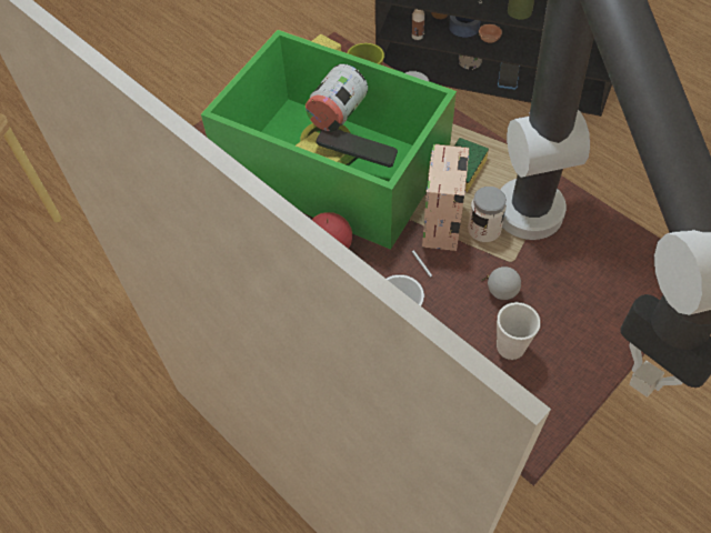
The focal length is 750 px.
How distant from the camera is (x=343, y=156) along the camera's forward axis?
4.457 feet

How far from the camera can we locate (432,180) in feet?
4.10

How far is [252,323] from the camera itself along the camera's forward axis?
1.08m

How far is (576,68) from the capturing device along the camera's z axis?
3.583 ft

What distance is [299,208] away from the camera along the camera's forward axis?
141.4 centimetres

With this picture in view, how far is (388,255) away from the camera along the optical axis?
1361 mm

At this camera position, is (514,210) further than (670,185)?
Yes

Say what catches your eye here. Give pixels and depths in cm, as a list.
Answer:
- ball (504, 283): 125.9 cm
- box (444, 197): 124.2 cm
- phone (358, 147): 135.8 cm
- cup (516, 325): 123.6 cm

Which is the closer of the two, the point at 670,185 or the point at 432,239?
the point at 670,185

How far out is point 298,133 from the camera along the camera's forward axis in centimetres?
153.3

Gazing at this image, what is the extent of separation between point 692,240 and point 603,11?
0.31 metres

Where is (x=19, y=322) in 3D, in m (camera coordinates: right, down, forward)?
(-1.031, 0.172, 2.322)

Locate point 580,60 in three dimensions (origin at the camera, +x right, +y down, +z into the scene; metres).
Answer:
(0.328, -0.301, 1.084)

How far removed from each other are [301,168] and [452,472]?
647mm

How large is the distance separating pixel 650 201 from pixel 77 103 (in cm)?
203.7

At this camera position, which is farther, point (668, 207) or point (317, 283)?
point (668, 207)

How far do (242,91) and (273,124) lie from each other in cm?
14.9

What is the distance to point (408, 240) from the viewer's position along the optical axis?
1.38 metres
